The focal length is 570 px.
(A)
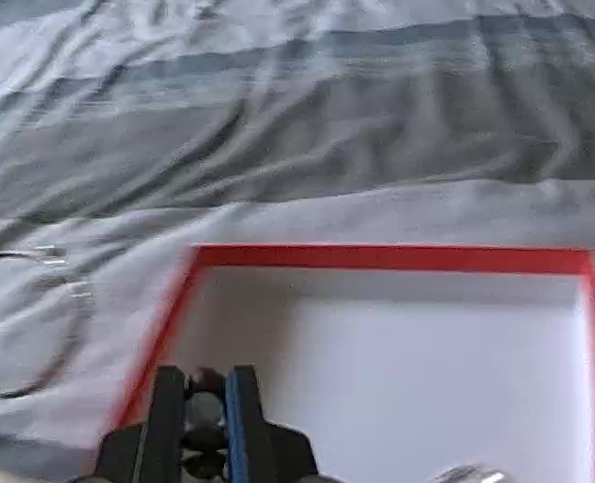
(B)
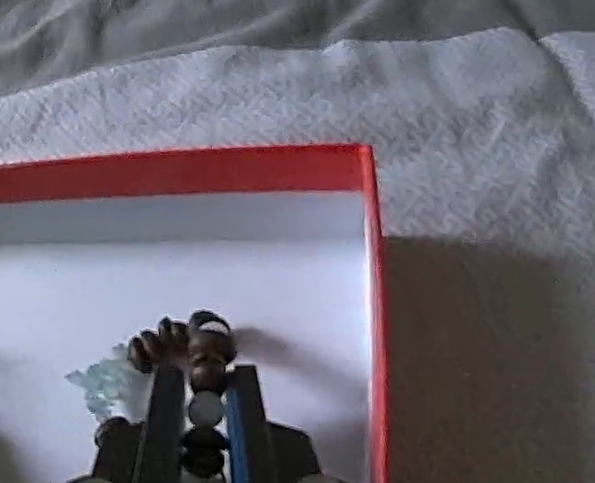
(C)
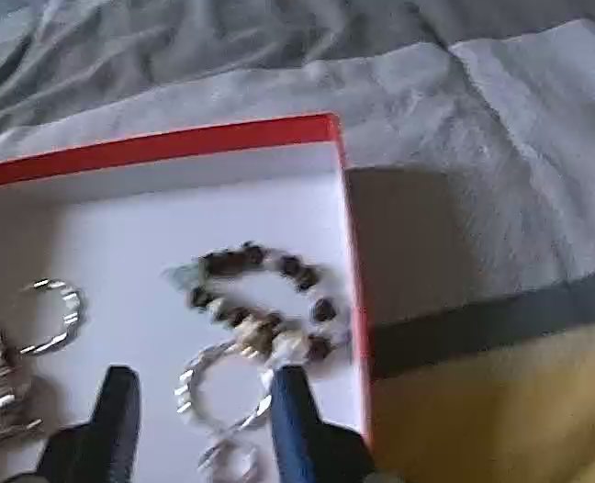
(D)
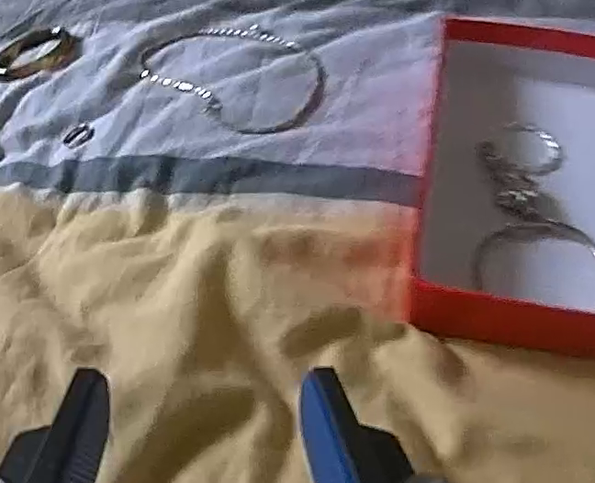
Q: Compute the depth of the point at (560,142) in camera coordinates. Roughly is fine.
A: 304 mm
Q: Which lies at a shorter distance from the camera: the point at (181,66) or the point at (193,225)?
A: the point at (193,225)
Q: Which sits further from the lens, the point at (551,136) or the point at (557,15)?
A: the point at (557,15)
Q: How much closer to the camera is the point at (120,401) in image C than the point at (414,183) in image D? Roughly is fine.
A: 188 mm
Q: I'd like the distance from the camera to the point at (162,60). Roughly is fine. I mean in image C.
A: 362 mm
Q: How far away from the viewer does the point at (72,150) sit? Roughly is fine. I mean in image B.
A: 197 mm
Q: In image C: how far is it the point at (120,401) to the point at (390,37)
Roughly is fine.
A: 311 mm
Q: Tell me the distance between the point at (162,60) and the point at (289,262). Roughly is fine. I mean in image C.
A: 196 mm
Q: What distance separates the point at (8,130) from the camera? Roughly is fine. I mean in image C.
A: 340 mm
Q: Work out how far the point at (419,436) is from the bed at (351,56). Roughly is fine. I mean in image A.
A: 364 mm
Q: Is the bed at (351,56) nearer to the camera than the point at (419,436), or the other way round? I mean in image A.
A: the point at (419,436)
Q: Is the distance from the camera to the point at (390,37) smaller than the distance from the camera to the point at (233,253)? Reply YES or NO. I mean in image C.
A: NO
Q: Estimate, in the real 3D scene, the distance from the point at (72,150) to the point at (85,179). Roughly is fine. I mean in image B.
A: 60 mm
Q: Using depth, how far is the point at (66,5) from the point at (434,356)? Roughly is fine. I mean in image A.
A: 920 mm
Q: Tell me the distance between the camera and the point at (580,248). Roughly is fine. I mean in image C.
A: 238 mm
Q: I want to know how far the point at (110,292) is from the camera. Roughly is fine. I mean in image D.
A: 249 mm
